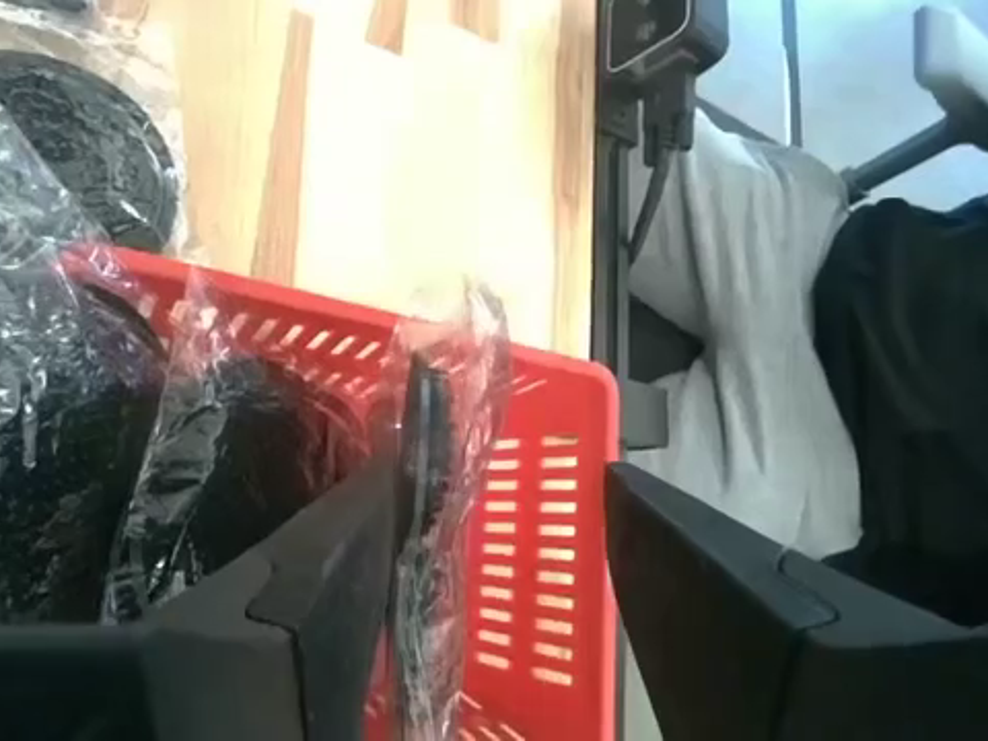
For the gripper to line itself up with the red tray at <536, 464>, does it need to move left or right? Answer in JSON.
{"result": "right"}
Judging by depth from the camera, is the red tray at <536, 464> farther or closer than the wrapped packet at <433, 495>? Answer in JSON.
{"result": "farther"}
gripper stays still: does the wrapped packet at <433, 495> need to go right to line up with it? Answer in JSON.
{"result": true}
